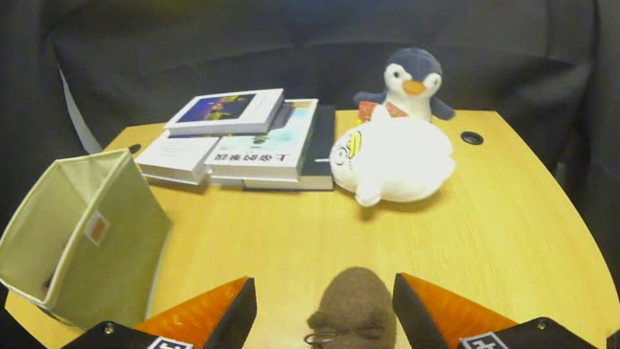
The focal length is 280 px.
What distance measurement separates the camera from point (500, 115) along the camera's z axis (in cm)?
65.5

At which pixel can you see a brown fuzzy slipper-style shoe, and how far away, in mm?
[351, 345], 199 mm

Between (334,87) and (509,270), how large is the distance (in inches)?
25.95

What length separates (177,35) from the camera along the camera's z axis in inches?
25.90

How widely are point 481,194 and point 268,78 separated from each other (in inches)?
24.97

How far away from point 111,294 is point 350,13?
0.79 metres

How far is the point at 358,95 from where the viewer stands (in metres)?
0.51

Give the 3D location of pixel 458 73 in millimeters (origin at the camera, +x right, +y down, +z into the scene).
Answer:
(401, -317, 644)

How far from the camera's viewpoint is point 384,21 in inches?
23.23

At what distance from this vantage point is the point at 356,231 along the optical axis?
0.38 metres

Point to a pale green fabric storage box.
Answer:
(81, 251)

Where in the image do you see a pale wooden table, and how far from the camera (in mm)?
(505, 238), 314 mm

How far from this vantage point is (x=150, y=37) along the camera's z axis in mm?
656

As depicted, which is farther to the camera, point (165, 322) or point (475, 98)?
point (475, 98)

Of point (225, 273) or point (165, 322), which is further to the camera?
point (225, 273)

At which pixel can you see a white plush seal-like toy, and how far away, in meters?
(394, 165), 0.372 meters

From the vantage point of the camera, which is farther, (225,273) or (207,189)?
(207,189)

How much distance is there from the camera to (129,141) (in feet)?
2.52

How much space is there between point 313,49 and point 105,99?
0.78 m

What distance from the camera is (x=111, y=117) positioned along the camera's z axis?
2.849ft

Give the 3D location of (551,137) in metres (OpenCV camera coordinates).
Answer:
(0.711, -0.124, 0.597)
